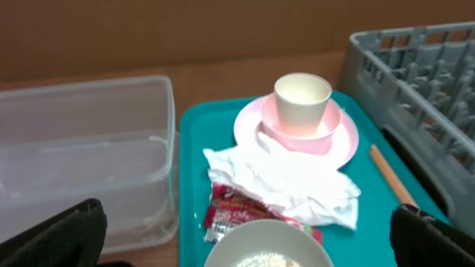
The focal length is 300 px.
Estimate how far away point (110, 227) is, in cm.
33.8
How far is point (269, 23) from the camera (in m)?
0.64
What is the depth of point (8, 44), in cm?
58.7
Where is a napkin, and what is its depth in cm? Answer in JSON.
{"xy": [305, 190], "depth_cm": 35.2}
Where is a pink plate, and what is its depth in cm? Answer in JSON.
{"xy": [339, 155], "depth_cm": 42.1}
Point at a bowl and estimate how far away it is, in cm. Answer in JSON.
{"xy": [265, 236], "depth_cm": 31.4}
